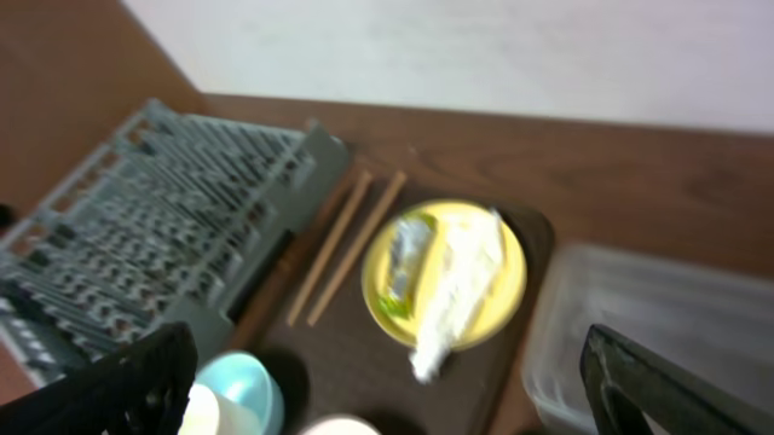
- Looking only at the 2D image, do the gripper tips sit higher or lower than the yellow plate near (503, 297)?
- Lower.
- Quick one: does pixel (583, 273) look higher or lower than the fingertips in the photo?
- Higher.
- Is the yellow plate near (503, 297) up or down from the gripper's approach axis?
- Down.
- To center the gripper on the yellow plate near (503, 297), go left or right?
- Right.
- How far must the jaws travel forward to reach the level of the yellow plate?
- Approximately 27.1 cm.
